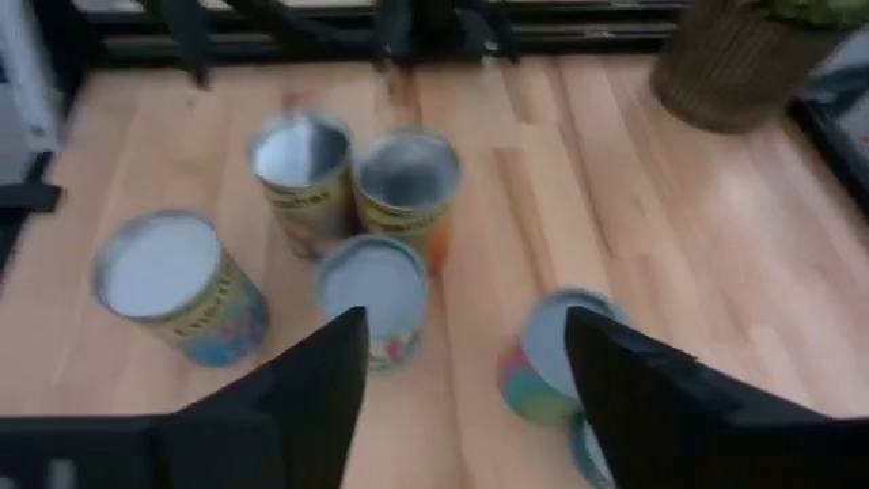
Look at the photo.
Operator: Which direction, right or left in the image, do you nudge the Corn can @ [170, 283] to move it farther from the red-and-orange can @ [405, 169]?
Robot: Left.
Operator: Is a right pan the correct fix for the Corn can @ [170, 283] being off-centre?
Robot: No.
